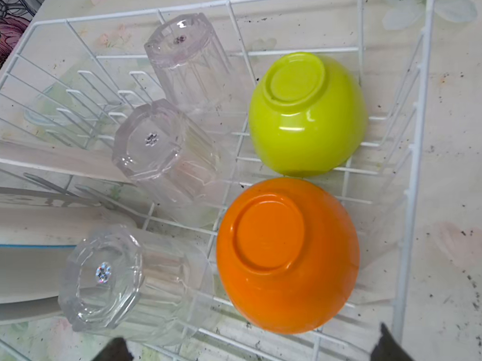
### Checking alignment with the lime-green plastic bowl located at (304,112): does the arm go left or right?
From what I can see, right.

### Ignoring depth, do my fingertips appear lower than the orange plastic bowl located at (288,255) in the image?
Yes.

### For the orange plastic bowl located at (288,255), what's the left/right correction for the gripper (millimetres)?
From here, 28 mm to the right.

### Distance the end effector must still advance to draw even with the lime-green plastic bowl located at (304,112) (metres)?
Looks like 0.179 m.

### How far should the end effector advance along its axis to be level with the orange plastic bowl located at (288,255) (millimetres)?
Around 100 mm forward.

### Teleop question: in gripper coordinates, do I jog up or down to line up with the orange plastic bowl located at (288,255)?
Move down.

